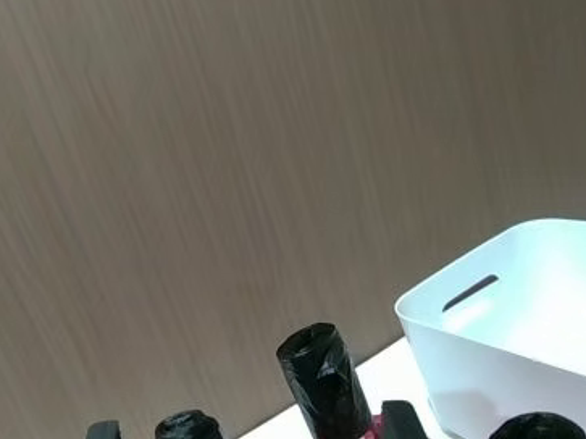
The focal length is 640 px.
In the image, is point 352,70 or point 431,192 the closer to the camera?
point 352,70

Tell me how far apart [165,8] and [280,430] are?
0.402 meters

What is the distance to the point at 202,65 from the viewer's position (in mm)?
547

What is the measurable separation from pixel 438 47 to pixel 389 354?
32.3cm

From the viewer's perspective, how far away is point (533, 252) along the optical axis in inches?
24.11

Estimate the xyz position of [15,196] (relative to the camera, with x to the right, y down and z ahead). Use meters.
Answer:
(-0.218, -0.018, 0.479)

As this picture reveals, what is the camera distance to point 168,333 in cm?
56.0

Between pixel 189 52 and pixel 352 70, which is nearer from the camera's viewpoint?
pixel 189 52

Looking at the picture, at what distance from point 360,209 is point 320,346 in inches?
10.85

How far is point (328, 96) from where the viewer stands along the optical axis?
618mm

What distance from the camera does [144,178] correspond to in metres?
0.532

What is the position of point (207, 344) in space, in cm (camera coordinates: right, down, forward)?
(-8.0, 11.5, 58.2)

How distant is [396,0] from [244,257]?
0.295 meters

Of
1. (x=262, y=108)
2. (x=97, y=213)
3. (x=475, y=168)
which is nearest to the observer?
(x=97, y=213)

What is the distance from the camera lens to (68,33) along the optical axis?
48.6cm

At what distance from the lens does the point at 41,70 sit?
479 millimetres

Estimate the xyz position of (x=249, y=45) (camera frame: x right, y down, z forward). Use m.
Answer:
(-0.040, -0.155, 0.568)

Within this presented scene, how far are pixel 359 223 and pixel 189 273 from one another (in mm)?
189

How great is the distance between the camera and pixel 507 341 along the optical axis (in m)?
0.604

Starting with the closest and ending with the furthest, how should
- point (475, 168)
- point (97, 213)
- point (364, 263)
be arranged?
1. point (97, 213)
2. point (364, 263)
3. point (475, 168)

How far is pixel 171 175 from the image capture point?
545 millimetres

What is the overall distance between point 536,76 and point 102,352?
56.4cm

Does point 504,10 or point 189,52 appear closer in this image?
point 189,52
